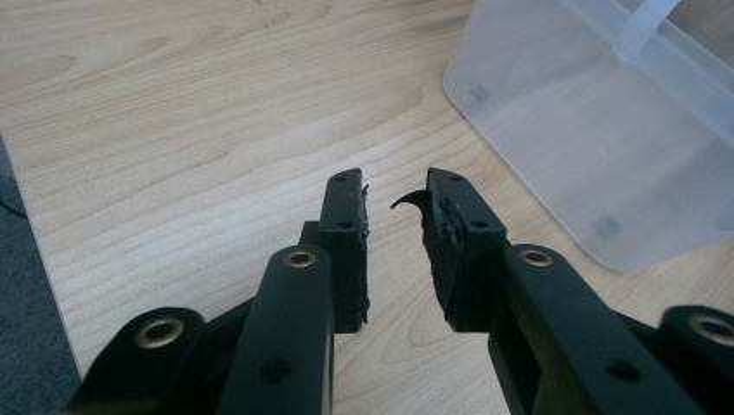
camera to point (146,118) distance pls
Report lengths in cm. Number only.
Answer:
19.8
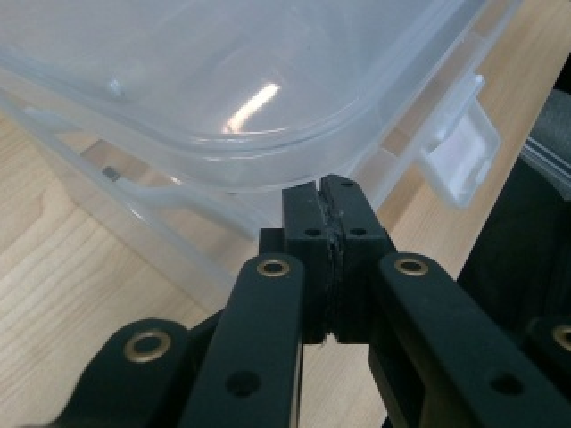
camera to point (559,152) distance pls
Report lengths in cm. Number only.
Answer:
126.2
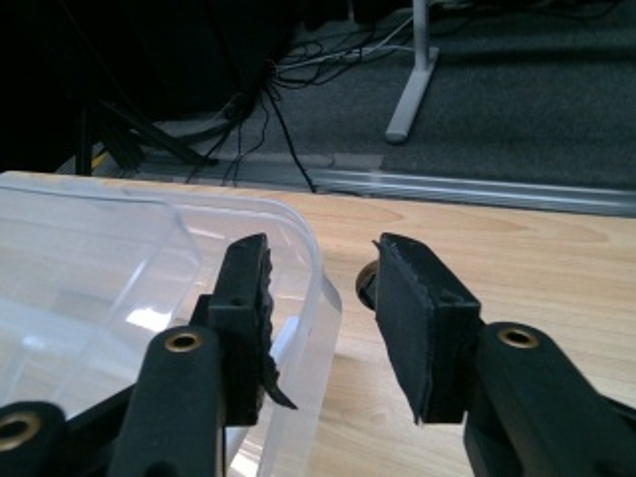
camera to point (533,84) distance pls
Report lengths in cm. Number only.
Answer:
142.8
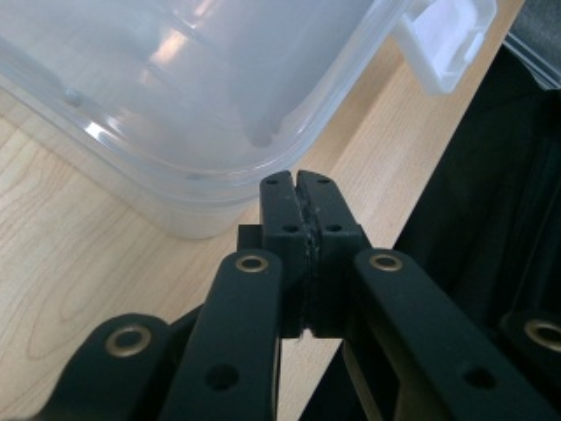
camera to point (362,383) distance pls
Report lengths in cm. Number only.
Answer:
7.7
